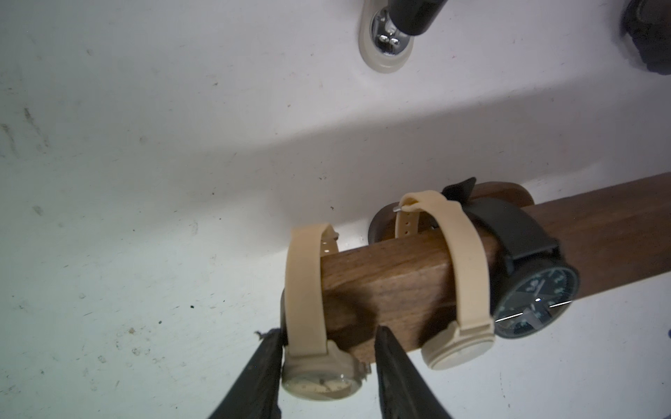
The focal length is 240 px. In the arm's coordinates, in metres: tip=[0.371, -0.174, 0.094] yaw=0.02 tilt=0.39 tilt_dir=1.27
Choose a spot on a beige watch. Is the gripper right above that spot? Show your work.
Beige watch: pixel (319, 381)
Where the gripper would land: (331, 339)
Gap right in the picture ≈ -0.006 m
Gap up in the picture ≈ -0.006 m
Picture right, in the arm's axes = (cos(yaw), sin(yaw)) = (cos(0.02), sin(0.02)) = (1.000, 0.020)
Picture up, in the arm's axes = (-sin(yaw), cos(yaw)) = (-0.020, 1.000)
Move = gap right · picture right + gap up · picture up = -0.006 · (1.000, 0.020) + (-0.006) · (-0.020, 1.000) = (-0.006, -0.006) m
New position = tip + move = (0.371, -0.174) + (-0.006, -0.006) = (0.365, -0.180) m
Distance to move = √((-0.006)² + (-0.006)²) = 0.008 m
Lined up (within 0.02 m)? 0.008 < 0.02, so yes
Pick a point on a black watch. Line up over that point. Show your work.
Black watch: pixel (534, 297)
Where the gripper would land: (331, 339)
Gap right in the picture ≈ 0.081 m
Gap up in the picture ≈ 0.015 m
Picture right, in the arm's axes = (cos(yaw), sin(yaw)) = (cos(0.02), sin(0.02)) = (1.000, 0.020)
Picture up, in the arm's axes = (-sin(yaw), cos(yaw)) = (-0.020, 1.000)
Move = gap right · picture right + gap up · picture up = 0.081 · (1.000, 0.020) + 0.015 · (-0.020, 1.000) = (0.081, 0.017) m
New position = tip + move = (0.371, -0.174) + (0.081, 0.017) = (0.452, -0.157) m
Distance to move = √(0.081² + 0.017²) = 0.083 m
Lined up to begin with (within 0.02 m)? 0.083 ≥ 0.02, so no
